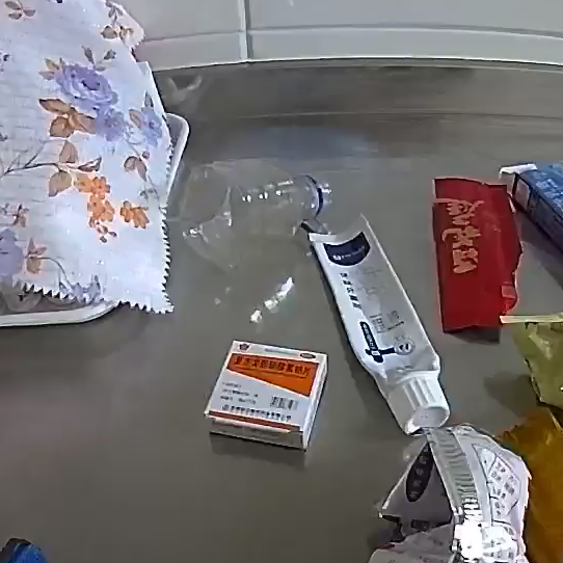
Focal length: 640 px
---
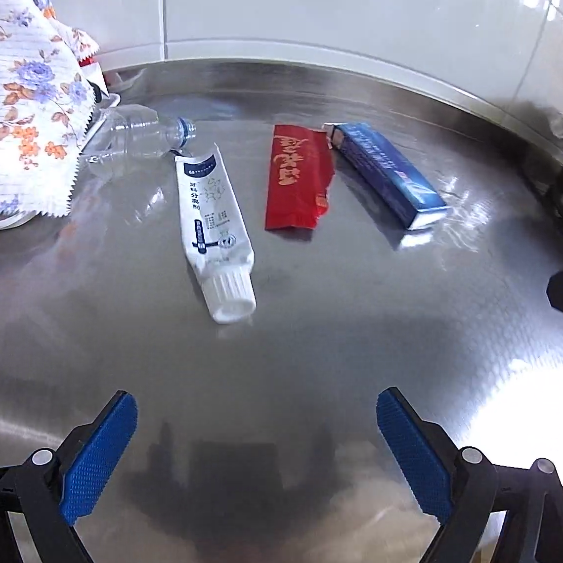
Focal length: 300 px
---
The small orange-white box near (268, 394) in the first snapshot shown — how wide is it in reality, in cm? ~5 cm
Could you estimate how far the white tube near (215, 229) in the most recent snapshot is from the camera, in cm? ~19 cm
